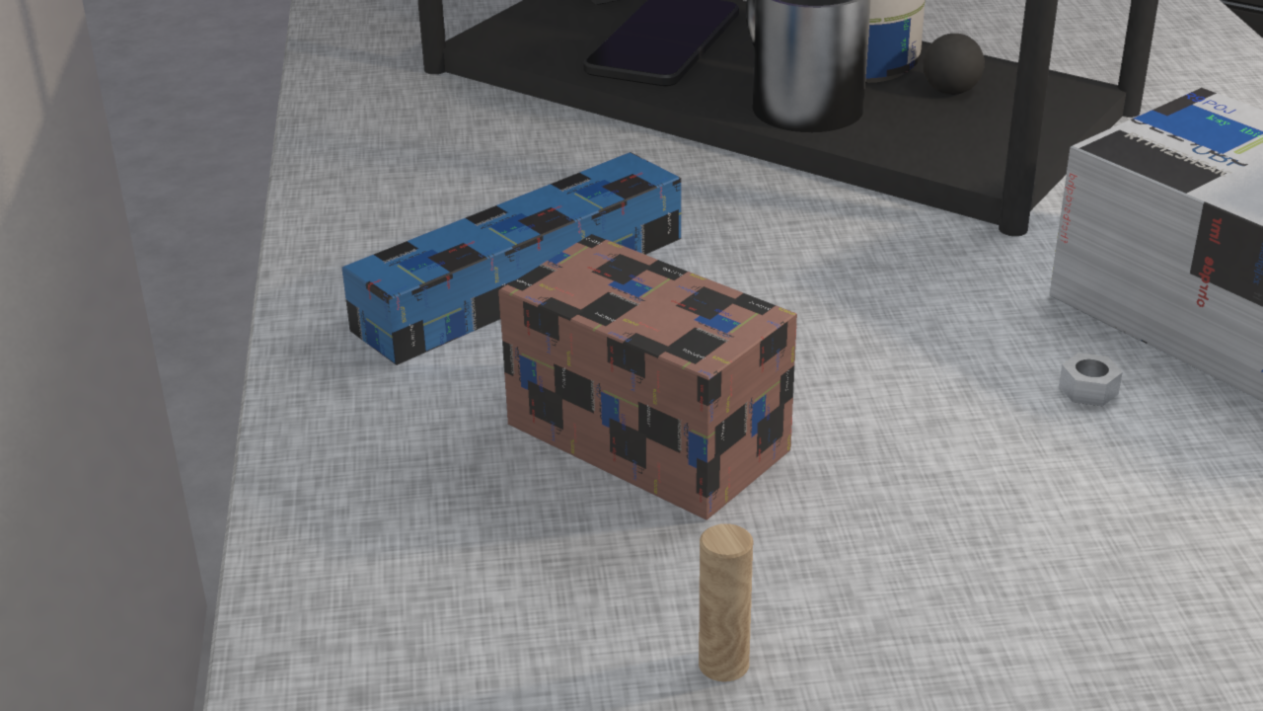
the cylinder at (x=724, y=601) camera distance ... 65.2 cm
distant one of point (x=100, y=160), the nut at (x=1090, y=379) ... point (x=100, y=160)
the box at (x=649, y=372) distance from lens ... 74.1 cm
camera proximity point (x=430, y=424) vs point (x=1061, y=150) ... point (x=430, y=424)
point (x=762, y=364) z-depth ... 75.3 cm
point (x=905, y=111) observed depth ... 108.3 cm
